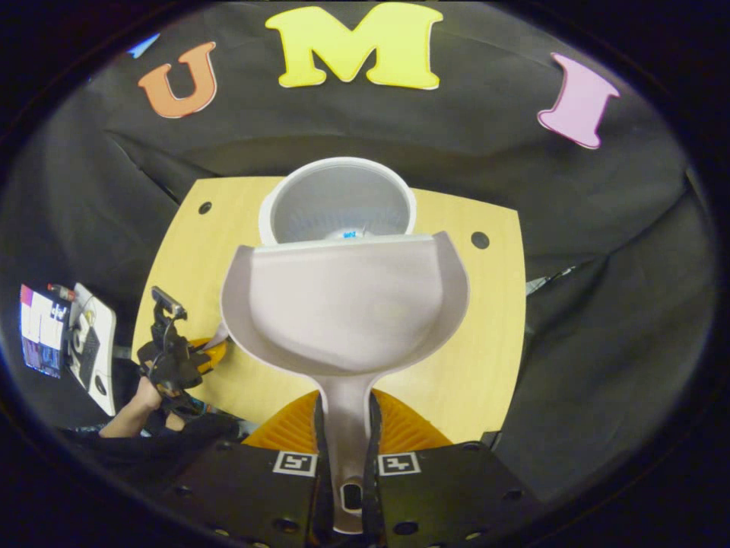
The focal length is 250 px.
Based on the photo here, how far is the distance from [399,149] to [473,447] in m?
0.57

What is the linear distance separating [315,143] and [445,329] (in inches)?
21.95

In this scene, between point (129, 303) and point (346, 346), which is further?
point (129, 303)

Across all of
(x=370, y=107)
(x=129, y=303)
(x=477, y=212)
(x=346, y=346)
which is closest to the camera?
(x=346, y=346)

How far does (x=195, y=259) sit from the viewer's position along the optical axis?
0.53m

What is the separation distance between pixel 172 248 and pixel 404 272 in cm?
67.1

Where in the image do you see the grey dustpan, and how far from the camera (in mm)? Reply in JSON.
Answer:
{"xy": [346, 304], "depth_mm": 181}

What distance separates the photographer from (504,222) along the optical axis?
0.54 m

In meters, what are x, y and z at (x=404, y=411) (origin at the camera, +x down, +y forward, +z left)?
(0.077, 0.107, -0.021)

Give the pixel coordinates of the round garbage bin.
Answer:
(338, 199)

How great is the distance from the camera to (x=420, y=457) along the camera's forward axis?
63mm

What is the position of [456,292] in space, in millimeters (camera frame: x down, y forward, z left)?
(14, 169, -65)

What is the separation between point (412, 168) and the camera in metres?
0.54

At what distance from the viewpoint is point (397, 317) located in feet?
0.58

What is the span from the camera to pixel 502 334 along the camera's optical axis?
462 millimetres

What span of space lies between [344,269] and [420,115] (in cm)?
40.7

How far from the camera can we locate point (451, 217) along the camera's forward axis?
0.55 metres

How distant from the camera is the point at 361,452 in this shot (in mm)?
91

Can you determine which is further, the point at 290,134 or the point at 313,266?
the point at 290,134
